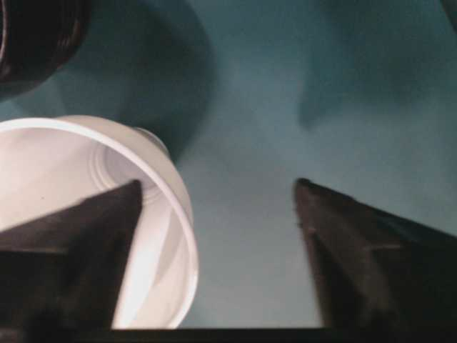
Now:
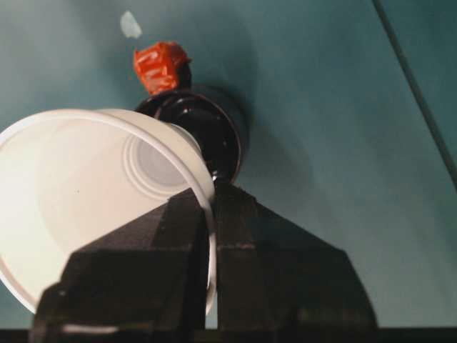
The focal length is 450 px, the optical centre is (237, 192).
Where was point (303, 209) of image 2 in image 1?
[211, 120]
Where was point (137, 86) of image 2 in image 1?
out of view
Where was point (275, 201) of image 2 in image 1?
[163, 112]
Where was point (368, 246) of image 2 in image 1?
[331, 175]
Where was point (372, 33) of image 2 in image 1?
out of view
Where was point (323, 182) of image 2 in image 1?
[239, 68]
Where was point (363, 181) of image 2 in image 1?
[310, 58]
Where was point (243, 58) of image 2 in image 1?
out of view
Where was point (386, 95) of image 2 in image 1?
out of view
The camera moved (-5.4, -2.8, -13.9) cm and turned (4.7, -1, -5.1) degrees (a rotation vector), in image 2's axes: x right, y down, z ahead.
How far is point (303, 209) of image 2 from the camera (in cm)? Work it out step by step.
Same point in image 1: (211, 120)
Lens distortion: small
Without the rotation = (211, 120) rotated by (-4.7, 1, 5.1) degrees = (224, 156)
Shift in x = 224 − 303 = -79 px
Pixels from centre = 224 − 237 = -13 px
Depth = (focal length × move right − pixels from centre × move ahead) ÷ shift = (450 × (-5.4) − (-13) × (-13.9)) ÷ (-79) = (-2430 − 180.7) ÷ (-79) = -2610.7 ÷ (-79) = 33.0 cm
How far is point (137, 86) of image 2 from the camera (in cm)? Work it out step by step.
Same point in image 1: out of view, so can't triangulate
Estimated depth ≈ 32.2 cm
